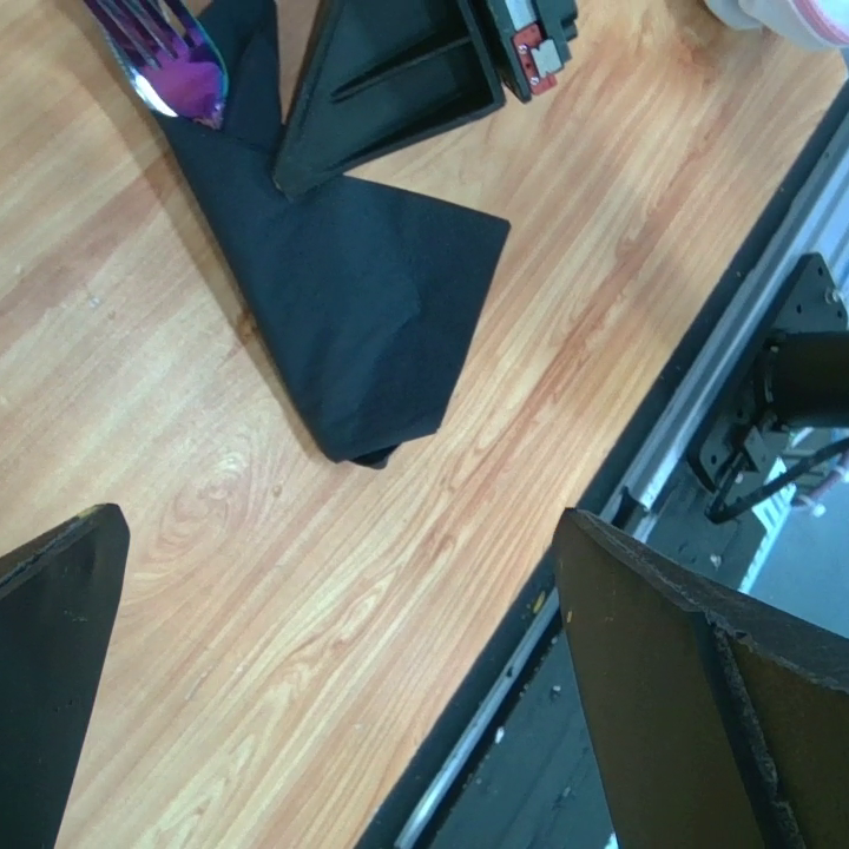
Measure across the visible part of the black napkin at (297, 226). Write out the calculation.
Real size ≈ 16.4 cm
Endpoints: (185, 120), (457, 377)
Size in the image = √((457 - 185)² + (377 - 120)²) = 374 px
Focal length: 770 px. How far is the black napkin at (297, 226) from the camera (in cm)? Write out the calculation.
Distance = focal length · real size / size in the image = 770 · 16.4 / 374 = 33.8 cm
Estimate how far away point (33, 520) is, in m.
0.272
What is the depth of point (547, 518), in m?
0.413
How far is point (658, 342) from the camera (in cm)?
45.8
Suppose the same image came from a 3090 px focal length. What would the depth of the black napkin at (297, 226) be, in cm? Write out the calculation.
Distance = focal length · real size / size in the image = 3090 · 16.4 / 374 = 135.5 cm
